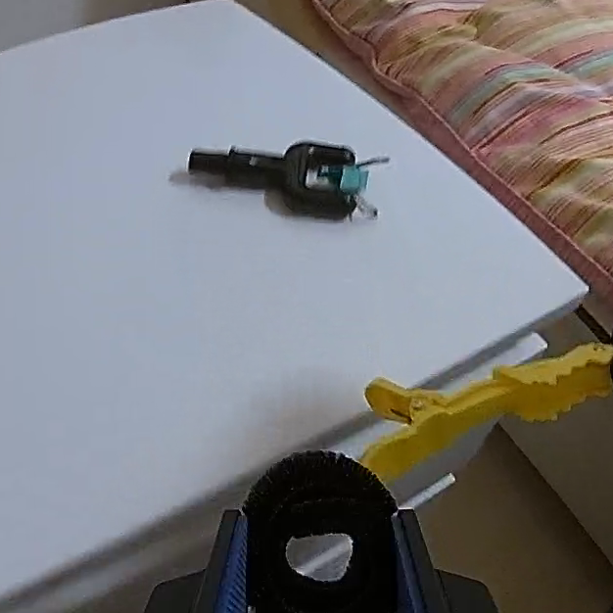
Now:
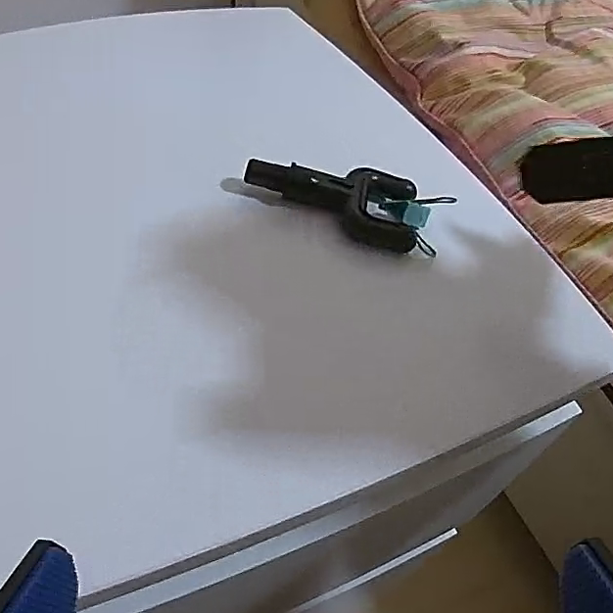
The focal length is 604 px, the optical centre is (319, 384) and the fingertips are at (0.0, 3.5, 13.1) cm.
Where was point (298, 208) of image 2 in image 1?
[242, 189]
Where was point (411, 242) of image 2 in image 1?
[350, 205]
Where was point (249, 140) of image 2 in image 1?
[193, 131]
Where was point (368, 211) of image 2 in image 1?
[307, 182]
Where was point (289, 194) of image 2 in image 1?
[232, 178]
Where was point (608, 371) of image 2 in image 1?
[558, 303]
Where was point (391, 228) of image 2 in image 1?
[328, 196]
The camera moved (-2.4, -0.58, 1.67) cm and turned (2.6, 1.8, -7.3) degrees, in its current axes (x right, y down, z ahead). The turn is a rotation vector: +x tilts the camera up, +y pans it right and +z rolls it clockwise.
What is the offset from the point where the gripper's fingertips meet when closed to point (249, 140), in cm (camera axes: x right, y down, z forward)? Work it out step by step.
Same point in image 1: (193, 131)
Lens distortion: too large to triangulate
Depth: about 30.1 cm
Right of the camera: about -3.8 cm
Down from the camera: about -13.0 cm
From the fingertips = (right, down, depth) - fingertips = (-3.8, -13.0, 30.1) - (0.0, 3.5, 13.1) = (-3.8, -16.5, 17.0) cm
If I closed now, would that point be between the fingertips? no
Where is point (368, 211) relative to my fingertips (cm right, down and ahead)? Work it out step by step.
Same point in image 1: (307, 182)
Lens distortion: small
Without the rotation = (307, 182) rotated by (-2.6, -1.8, 7.3) degrees = (312, 211)
Parallax in x = 312 - 368 = -56 px
Pixels from centre = 312 - 319 = -7 px
Depth = (focal length * move right - pixels from centre * move ahead) / parallax = (604 * (-2.4) - (-7) * 1.67) / (-56) = (-1449.6 - (-11.69)) / (-56) = -1437.91 / (-56) = 25.7 cm
Right of the camera: about 2.1 cm
Down from the camera: about -7.6 cm
From the fingertips = (right, down, depth) - fingertips = (2.1, -7.6, 25.7) - (0.0, 3.5, 13.1) = (2.1, -11.1, 12.6) cm
If I closed now, would that point be between the fingertips? no
